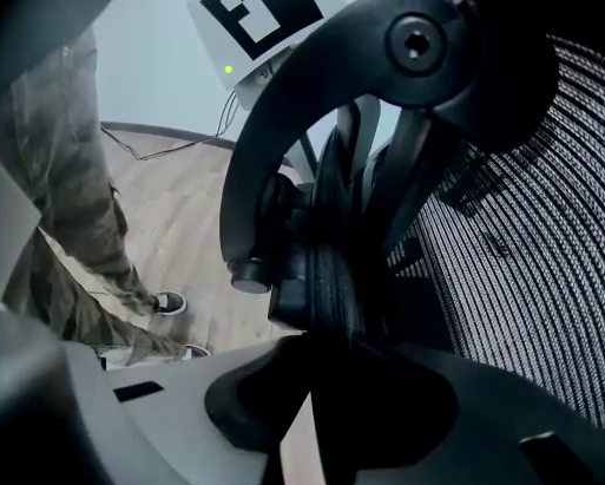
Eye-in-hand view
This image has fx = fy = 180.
Measured from the camera, point (188, 169) is one hundred twenty-seven centimetres away.
Between point (211, 161) and point (257, 341), the one lying at greater depth is point (211, 161).
Point (206, 136) is at a depth of one hundred forty-eight centimetres.
